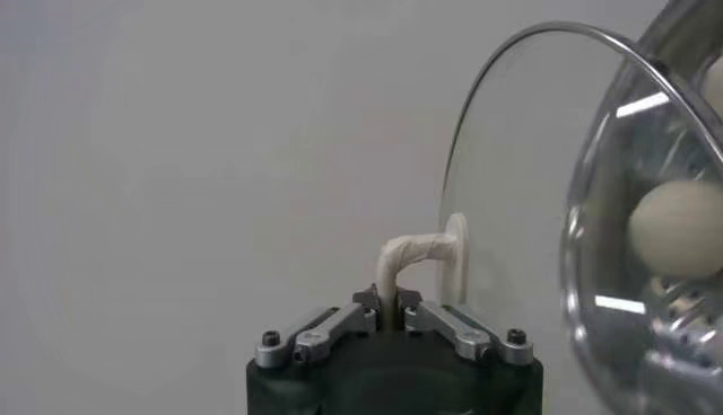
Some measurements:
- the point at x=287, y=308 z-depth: 0.569m.
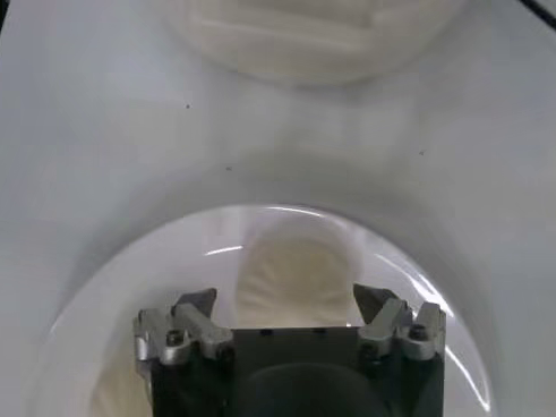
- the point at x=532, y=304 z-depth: 0.283m.
